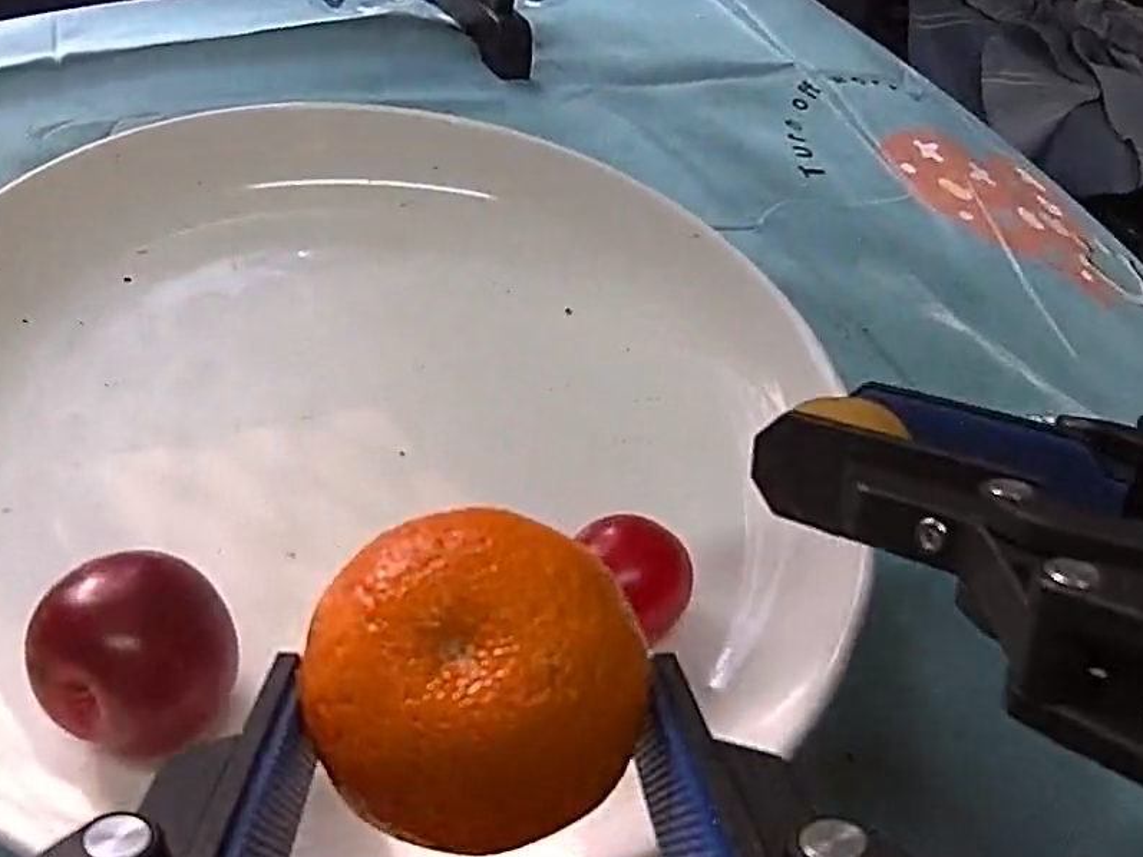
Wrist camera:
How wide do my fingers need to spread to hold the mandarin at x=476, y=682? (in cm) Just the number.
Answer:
4.4
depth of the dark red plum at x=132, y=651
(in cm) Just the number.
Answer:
14.0
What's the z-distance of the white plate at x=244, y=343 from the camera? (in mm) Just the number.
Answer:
243
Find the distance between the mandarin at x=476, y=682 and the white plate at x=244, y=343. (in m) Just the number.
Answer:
0.168
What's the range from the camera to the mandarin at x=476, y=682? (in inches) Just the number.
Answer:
3.9
